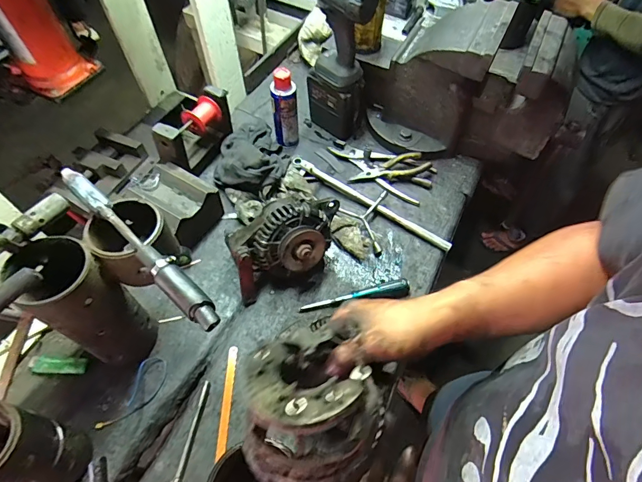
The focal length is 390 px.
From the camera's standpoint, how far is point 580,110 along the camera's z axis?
111.0cm

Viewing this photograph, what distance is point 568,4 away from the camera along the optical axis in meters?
0.945

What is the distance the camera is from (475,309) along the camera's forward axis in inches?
15.20

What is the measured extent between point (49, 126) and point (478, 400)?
220.1cm

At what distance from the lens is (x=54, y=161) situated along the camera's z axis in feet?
3.892

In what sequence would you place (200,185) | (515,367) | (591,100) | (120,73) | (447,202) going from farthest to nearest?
(120,73) → (591,100) → (447,202) → (200,185) → (515,367)

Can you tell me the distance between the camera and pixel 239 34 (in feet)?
4.017

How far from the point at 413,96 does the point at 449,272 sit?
136.6cm

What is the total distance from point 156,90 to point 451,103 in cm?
91.0

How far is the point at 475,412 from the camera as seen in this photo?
364 millimetres

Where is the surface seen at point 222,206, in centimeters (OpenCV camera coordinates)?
(-18.6, -6.6, 76.3)

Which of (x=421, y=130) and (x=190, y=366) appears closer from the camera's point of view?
(x=190, y=366)

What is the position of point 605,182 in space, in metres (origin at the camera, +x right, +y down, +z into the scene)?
(1.428, -0.295, 1.823)

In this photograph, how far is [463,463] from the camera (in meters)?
0.342

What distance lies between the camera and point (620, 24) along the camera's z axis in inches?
34.77

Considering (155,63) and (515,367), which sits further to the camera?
(155,63)

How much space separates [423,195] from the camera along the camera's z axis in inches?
31.96

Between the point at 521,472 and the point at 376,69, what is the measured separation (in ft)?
2.448

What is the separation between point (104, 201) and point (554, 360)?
1.653 feet

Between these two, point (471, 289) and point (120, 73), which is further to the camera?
point (120, 73)

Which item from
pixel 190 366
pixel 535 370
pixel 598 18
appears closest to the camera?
pixel 535 370

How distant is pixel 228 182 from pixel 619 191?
0.619 m

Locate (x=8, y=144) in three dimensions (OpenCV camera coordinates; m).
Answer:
(-1.441, -0.450, 1.945)
